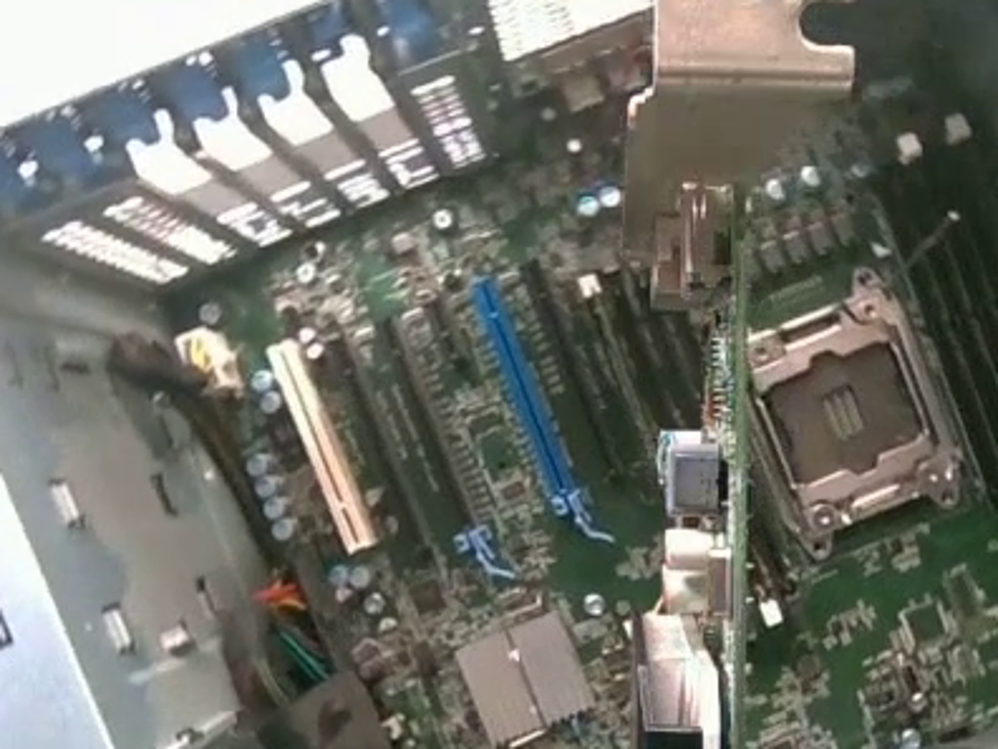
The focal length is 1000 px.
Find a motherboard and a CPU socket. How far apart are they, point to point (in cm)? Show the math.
Motherboard: at (452, 377), depth ~ 39.7 cm
CPU socket: at (855, 424), depth ~ 39.8 cm
Offset across the image ~ 16.3 cm
Depth offset = 39.8 - 39.7 = 0.1 cm
Total distance = sqrt(offset across the image**2 + depth offset**2) = sqrt(16.3**2 + 0.1**2) = 16.3 cm
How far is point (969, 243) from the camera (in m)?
0.40
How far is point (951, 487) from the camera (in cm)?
40.0
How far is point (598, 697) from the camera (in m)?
0.40
